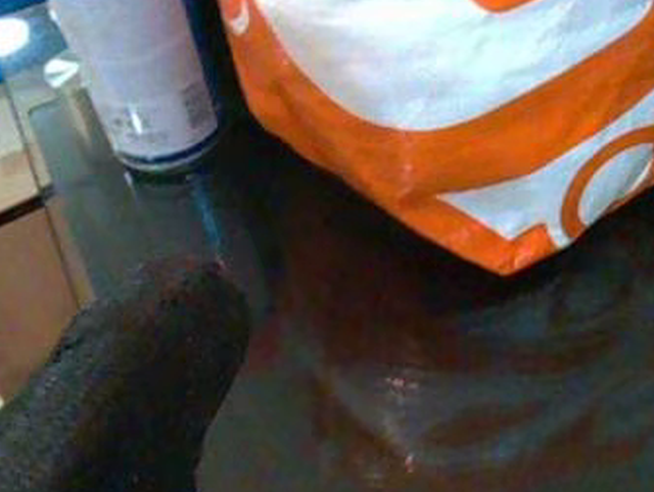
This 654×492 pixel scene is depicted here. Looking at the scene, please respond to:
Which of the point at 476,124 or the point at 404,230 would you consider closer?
the point at 476,124

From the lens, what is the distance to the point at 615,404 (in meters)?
0.303

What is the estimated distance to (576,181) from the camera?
1.010 feet

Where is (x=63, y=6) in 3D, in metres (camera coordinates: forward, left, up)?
(0.355, 0.115, 0.104)

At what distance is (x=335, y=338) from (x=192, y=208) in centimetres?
11.0

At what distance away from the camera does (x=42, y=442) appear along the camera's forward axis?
6.5 centimetres

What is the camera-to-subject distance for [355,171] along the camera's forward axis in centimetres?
32.9

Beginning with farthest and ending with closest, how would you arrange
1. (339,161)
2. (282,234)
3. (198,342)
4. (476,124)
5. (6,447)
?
1. (282,234)
2. (339,161)
3. (476,124)
4. (198,342)
5. (6,447)

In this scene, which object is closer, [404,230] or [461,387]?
[461,387]

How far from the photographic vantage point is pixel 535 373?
1.042 feet

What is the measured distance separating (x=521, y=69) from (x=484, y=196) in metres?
0.060

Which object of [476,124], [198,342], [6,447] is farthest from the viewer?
[476,124]

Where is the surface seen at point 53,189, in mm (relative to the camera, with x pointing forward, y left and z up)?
(438, 147, 30)

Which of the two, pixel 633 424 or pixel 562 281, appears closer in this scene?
pixel 633 424

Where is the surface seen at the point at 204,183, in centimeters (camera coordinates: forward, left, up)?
(41.7, 6.3, 3.2)

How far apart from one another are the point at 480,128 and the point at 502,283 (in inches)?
3.47

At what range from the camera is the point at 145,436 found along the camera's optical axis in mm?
74

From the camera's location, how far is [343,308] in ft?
1.161

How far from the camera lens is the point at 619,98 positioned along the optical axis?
288mm

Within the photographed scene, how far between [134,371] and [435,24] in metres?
0.208

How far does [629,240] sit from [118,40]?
0.246 meters

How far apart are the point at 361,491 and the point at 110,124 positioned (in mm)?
225

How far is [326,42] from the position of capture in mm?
275
